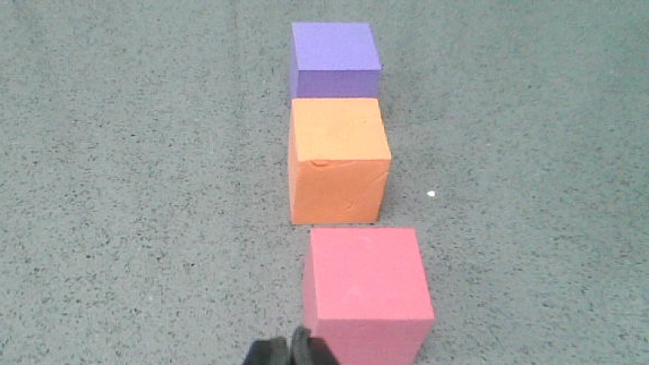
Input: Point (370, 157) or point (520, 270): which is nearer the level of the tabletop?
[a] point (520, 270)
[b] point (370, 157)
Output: a
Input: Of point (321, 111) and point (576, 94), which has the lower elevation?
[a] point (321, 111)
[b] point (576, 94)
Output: b
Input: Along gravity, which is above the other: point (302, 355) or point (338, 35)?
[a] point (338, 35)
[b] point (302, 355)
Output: b
